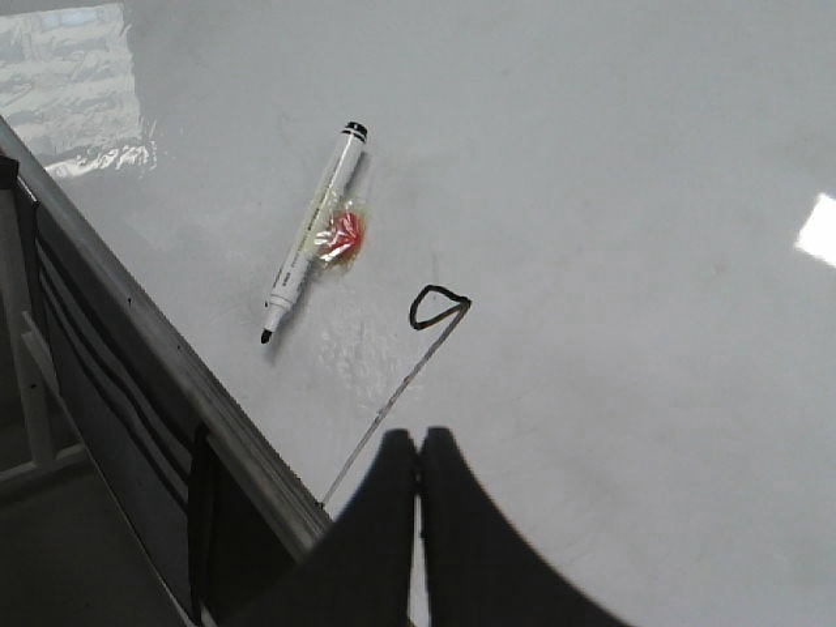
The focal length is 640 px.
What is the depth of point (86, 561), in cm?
115.4
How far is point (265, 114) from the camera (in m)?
0.447
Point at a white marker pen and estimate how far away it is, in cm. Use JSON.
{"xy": [289, 281], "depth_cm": 36.7}
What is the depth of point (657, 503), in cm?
26.2
